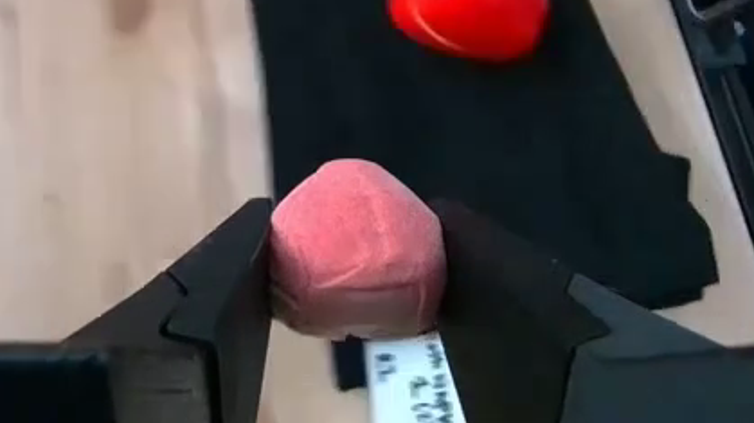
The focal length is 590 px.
To pick up the pink ball, how wide is it across? [centimetres] Number only. 2.6
From this vantage point, how far off is the pink ball? [centimetres] Number only. 8.6
